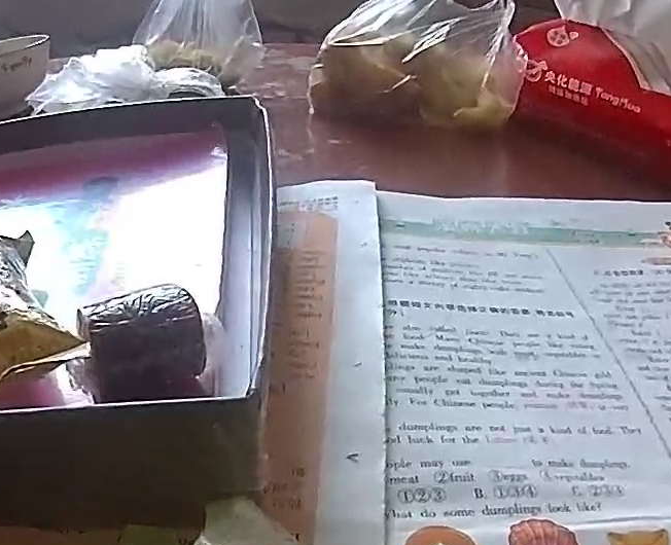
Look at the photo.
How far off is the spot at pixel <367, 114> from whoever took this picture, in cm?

I'd estimate 42.6 centimetres.

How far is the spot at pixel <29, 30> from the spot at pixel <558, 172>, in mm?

Somewhere around 1218 millimetres.

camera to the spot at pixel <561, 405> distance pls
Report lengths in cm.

18.9 centimetres from the camera.

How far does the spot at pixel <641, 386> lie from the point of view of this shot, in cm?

It's about 20.1 centimetres away.

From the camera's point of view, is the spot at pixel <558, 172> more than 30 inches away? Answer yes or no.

No.

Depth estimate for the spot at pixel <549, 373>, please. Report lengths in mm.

Maybe 202 millimetres.

